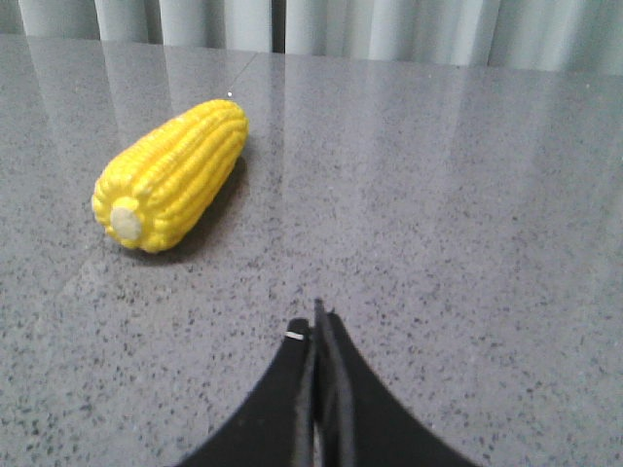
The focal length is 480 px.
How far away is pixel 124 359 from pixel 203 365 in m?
0.03

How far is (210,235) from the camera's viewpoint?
0.27 m

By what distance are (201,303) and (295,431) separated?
158 mm

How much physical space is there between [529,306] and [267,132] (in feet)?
0.84

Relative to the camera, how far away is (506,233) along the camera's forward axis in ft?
0.93

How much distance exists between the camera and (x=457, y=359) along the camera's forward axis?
19.7 cm

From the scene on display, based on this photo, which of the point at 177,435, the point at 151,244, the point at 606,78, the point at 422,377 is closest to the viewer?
the point at 177,435

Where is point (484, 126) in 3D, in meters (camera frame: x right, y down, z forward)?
(0.162, -0.088, 0.445)

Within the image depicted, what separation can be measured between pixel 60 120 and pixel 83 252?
211 millimetres

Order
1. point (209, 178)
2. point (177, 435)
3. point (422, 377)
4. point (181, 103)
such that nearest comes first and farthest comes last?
point (177, 435) → point (422, 377) → point (209, 178) → point (181, 103)

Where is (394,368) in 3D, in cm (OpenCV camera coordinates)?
(3.4, 5.8, 19.2)

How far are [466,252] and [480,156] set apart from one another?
148 millimetres

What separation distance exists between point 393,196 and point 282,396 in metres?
0.25

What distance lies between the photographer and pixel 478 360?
0.20m

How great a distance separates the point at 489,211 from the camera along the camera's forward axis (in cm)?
30.6

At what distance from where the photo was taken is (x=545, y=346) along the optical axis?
0.674ft

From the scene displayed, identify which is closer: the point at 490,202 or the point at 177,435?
the point at 177,435

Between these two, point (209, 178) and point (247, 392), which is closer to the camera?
point (247, 392)

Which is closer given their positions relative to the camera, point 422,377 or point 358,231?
point 422,377

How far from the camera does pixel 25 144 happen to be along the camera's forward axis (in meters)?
0.36

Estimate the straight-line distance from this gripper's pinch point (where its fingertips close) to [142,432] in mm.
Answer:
84

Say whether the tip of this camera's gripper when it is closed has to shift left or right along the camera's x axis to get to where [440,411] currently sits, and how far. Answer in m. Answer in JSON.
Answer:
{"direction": "right", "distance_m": 0.045}

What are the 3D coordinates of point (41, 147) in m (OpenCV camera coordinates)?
(-0.197, -0.055, 0.358)

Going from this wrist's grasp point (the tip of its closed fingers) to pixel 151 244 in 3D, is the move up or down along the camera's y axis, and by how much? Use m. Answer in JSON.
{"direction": "up", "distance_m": 0.021}

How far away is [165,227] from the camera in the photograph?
23.0cm

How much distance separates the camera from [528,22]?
2.110 ft

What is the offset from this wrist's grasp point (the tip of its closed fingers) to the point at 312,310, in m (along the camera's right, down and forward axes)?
(-0.001, 0.009, 0.102)
